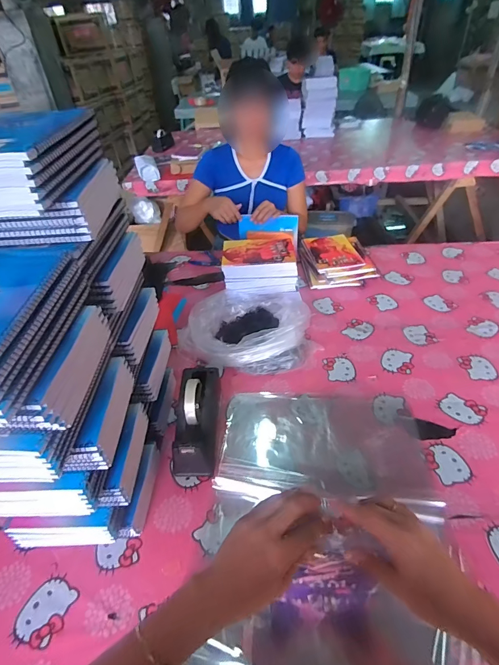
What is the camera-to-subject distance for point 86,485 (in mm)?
459

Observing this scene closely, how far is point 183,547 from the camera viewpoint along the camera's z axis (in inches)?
23.56

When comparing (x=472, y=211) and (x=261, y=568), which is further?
(x=472, y=211)

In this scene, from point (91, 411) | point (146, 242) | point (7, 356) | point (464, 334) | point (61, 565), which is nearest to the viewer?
point (7, 356)

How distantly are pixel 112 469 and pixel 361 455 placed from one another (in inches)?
18.11

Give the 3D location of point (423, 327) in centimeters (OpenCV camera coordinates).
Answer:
(47.3, -1.3, 98.1)

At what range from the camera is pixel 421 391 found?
815mm

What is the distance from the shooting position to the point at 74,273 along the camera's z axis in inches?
16.85

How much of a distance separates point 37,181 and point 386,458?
704 millimetres

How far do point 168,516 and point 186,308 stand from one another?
24.65 inches

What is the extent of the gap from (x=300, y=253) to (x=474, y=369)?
0.65 metres

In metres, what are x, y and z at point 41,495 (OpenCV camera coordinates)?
(-0.301, 0.236, 0.524)

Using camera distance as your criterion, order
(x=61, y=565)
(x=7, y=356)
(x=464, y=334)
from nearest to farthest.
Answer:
(x=7, y=356) → (x=61, y=565) → (x=464, y=334)

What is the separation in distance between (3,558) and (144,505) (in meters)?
0.23

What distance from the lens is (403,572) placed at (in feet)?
1.13

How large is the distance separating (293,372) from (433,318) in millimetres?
451

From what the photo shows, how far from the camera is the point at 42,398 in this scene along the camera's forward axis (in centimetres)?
34.6

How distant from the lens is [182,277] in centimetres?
126.7

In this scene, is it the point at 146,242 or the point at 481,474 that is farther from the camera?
the point at 146,242

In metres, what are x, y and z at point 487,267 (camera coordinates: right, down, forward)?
(0.797, -0.218, 1.207)

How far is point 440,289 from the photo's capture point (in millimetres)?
1118

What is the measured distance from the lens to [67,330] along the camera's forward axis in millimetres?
403

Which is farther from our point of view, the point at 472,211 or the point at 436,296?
the point at 472,211
